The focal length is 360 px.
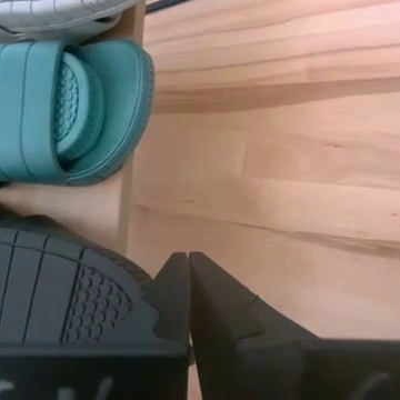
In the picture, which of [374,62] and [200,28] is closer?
[374,62]

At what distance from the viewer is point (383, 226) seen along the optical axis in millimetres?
315

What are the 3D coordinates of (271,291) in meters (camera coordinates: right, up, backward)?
(0.067, -0.087, -0.353)

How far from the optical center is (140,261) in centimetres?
42.8

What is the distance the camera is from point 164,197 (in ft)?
1.382

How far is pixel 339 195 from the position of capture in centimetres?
33.3

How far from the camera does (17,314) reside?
202mm

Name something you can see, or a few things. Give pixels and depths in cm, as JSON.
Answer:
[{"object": "black slipper", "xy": [27, 293], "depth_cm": 20.0}]

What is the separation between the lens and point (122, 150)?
9.56 inches

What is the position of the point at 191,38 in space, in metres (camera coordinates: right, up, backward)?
(-0.011, 0.189, -0.423)

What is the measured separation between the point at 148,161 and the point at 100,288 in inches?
10.68

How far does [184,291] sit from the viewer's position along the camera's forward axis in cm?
7.8

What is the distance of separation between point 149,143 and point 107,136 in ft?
0.631

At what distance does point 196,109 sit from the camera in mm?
411

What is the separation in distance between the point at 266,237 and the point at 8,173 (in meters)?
0.238

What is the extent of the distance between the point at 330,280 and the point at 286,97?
0.176 meters

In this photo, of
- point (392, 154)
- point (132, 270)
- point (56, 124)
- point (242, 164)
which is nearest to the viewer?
point (132, 270)

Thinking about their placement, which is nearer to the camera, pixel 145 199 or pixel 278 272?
pixel 278 272
